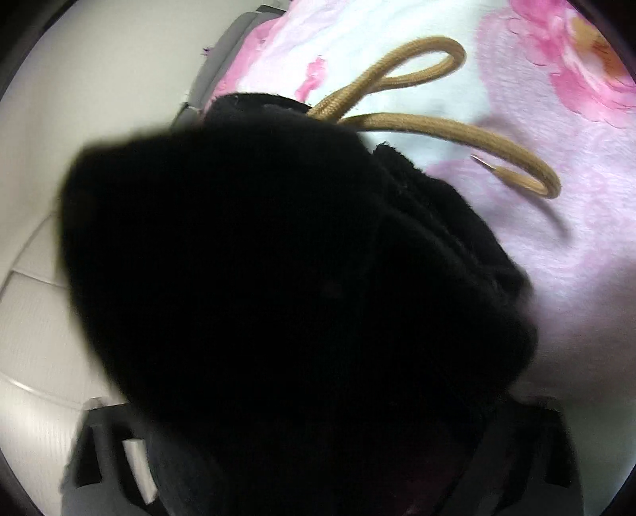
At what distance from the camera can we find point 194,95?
1.266 meters

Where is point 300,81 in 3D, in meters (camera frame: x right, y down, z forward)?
(-0.021, -0.194, 0.192)

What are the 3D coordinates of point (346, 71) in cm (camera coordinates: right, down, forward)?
(1.8, -14.2, 12.8)

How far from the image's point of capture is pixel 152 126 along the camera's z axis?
55.70 inches

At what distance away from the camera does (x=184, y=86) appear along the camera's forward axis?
1.292 metres

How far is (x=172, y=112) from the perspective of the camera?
1.410 metres

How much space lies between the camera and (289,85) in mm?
210

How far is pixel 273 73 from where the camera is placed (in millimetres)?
240

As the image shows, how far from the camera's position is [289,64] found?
0.684 ft

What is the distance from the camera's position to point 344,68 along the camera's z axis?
131 millimetres

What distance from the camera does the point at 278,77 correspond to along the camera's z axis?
0.756 ft
